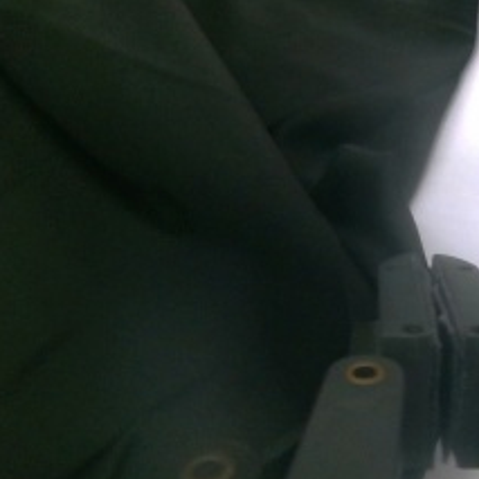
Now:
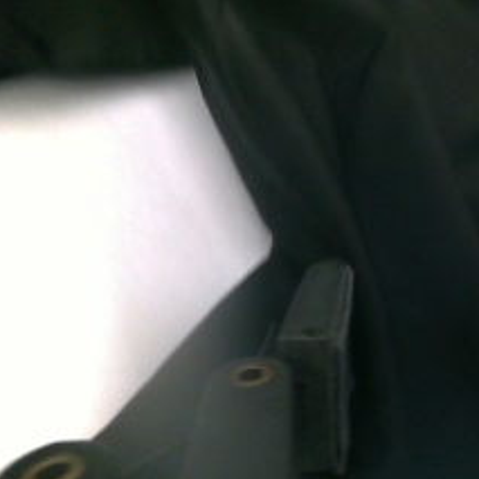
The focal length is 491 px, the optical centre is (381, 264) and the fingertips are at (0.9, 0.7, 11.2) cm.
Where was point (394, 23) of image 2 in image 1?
[222, 31]
